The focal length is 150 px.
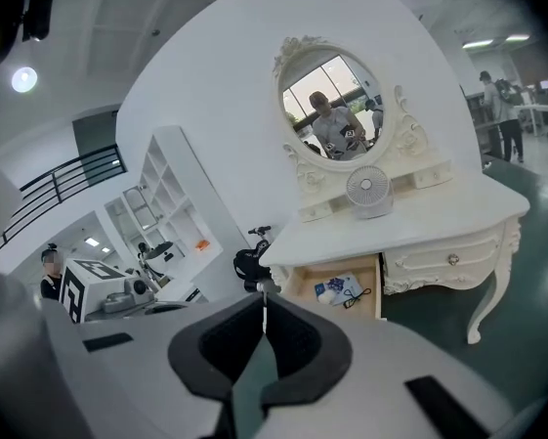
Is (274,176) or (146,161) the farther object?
(146,161)

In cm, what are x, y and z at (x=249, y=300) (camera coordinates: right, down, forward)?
(-1.6, 5.5, 9.1)

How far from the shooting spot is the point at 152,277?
2.105 meters

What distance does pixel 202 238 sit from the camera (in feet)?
5.597

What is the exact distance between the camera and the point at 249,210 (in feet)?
3.693

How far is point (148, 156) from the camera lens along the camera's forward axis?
3.470ft

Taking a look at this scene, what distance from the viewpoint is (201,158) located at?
1.116m

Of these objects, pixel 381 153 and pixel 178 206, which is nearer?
pixel 381 153

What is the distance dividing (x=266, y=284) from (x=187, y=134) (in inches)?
53.04

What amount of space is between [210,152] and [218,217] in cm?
53.2

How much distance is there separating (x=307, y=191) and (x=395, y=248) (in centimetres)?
53.8

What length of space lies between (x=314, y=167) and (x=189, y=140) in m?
1.072

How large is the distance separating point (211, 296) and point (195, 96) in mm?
1517

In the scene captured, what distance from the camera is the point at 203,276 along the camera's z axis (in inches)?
37.94

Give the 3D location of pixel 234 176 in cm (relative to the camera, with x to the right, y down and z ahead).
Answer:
(-28.5, -31.7, 104.1)

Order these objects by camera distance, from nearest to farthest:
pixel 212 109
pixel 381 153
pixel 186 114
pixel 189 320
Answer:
pixel 189 320 < pixel 381 153 < pixel 212 109 < pixel 186 114

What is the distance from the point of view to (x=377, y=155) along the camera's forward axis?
0.556 metres

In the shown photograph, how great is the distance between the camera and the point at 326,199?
0.663 m

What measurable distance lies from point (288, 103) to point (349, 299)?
0.891 meters

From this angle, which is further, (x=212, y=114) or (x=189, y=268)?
(x=189, y=268)

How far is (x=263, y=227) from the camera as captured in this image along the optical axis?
41.11 inches

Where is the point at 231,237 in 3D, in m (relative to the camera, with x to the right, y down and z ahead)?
(-0.362, 0.151, 1.235)

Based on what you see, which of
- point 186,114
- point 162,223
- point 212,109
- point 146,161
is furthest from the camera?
point 162,223
